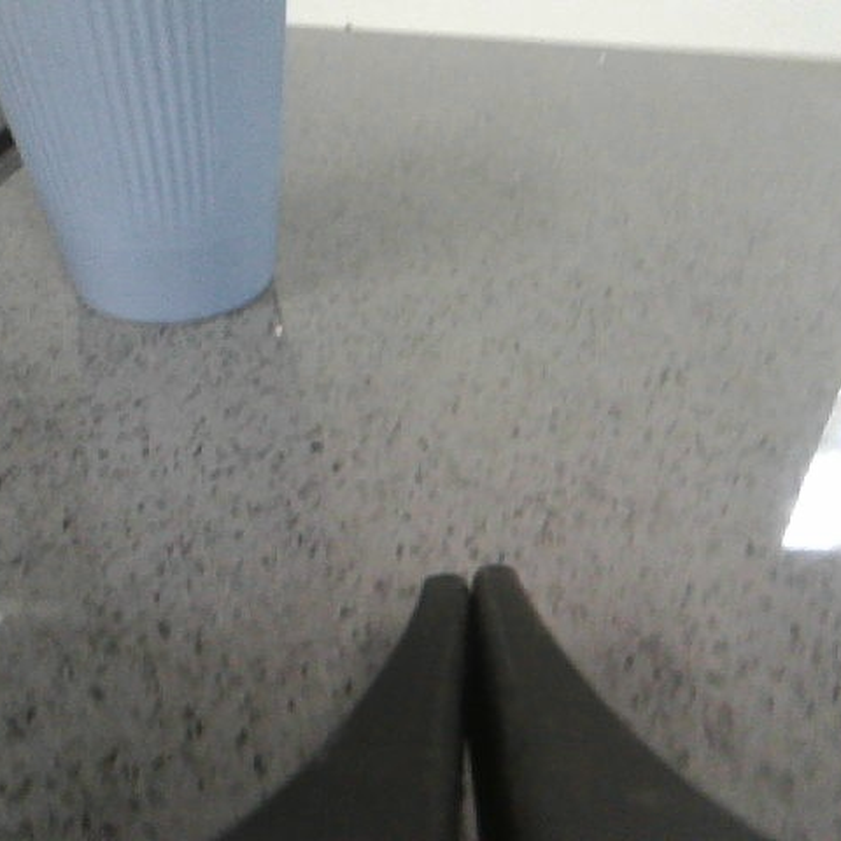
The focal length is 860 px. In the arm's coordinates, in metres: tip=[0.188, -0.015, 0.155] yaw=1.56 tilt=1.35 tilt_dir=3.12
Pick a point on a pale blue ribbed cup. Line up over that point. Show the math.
Pale blue ribbed cup: pixel (137, 148)
Going straight down, the gripper lands at: (468, 792)
Gap right in the picture ≈ -0.079 m
Gap up in the picture ≈ 0.125 m
Picture right, in the arm's axes = (cos(yaw), sin(yaw)) = (cos(1.56), sin(1.56)) = (0.011, 1.000)
Picture up, in the arm's axes = (-sin(yaw), cos(yaw)) = (-1.000, 0.011)
Move = gap right × picture right + gap up × picture up = -0.079 × (0.011, 1.000) + 0.125 × (-1.000, 0.011) = (-0.126, -0.078) m
Goal = tip + move = (0.188, -0.015) + (-0.126, -0.078) = (0.062, -0.093) m
Length of the move = √((-0.126)² + (-0.078)²) = 0.148 m
Lined up before the move (within 0.02 m)? 0.148 ≥ 0.02, so no
